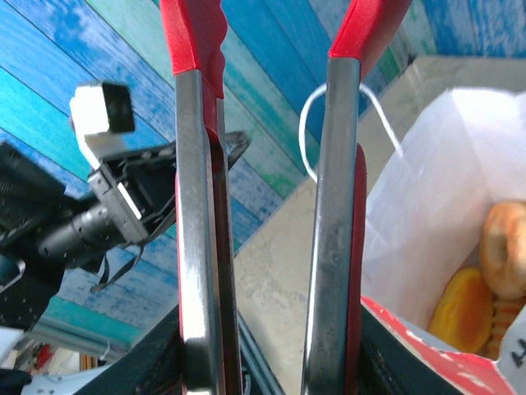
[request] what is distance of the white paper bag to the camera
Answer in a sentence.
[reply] I'd estimate 32.8 cm.
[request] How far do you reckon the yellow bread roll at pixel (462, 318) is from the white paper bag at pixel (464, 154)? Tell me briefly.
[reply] Best guess: 18.7 cm.
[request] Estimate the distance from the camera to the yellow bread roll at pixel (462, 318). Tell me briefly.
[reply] 36.5 cm.
